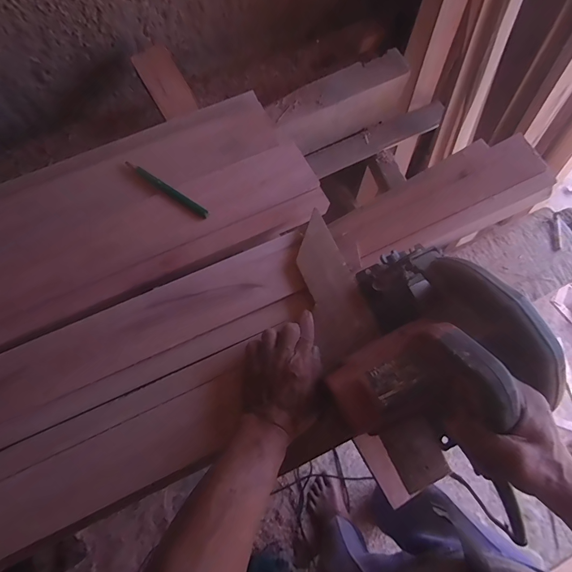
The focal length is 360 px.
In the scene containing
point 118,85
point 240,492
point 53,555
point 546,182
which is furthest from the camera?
point 53,555

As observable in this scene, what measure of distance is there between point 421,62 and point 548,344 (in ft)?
2.103

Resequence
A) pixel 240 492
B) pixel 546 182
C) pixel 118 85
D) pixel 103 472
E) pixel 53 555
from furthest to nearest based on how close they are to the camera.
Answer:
1. pixel 53 555
2. pixel 118 85
3. pixel 546 182
4. pixel 103 472
5. pixel 240 492

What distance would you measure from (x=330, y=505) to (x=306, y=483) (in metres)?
0.094

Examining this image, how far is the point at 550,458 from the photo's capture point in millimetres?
305

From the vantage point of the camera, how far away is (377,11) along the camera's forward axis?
77.9 cm

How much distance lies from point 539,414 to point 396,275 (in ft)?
0.729

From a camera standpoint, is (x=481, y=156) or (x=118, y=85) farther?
(x=118, y=85)

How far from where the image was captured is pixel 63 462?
0.440 metres

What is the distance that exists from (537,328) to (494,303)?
0.045 metres

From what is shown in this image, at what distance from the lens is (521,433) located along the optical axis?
1.030 feet

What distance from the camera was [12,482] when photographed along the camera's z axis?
1.432 feet

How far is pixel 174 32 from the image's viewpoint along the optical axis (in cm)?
68.5

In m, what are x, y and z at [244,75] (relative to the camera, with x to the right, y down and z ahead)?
(-0.085, -0.436, 0.747)

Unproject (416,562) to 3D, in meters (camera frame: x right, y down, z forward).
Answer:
(0.161, 0.340, 0.439)

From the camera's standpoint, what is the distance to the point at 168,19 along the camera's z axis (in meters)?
0.659

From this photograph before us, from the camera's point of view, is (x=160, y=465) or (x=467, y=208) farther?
(x=467, y=208)

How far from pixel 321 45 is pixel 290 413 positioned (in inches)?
29.49

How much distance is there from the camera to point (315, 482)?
44.55 inches

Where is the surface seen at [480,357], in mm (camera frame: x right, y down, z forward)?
(175, 64, 322)

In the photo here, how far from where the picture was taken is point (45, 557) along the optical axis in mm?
1028

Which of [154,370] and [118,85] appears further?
[118,85]

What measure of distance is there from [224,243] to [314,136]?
36.2cm
